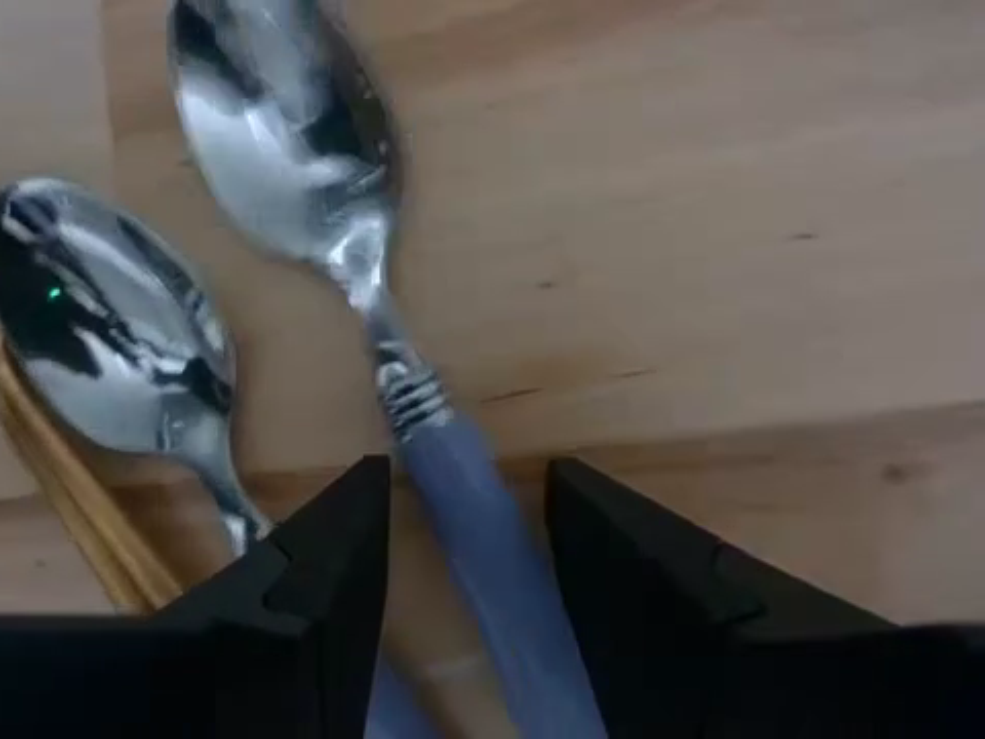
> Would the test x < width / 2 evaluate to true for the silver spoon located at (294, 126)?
yes
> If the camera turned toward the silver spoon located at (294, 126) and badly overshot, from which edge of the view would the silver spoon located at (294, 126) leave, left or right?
right
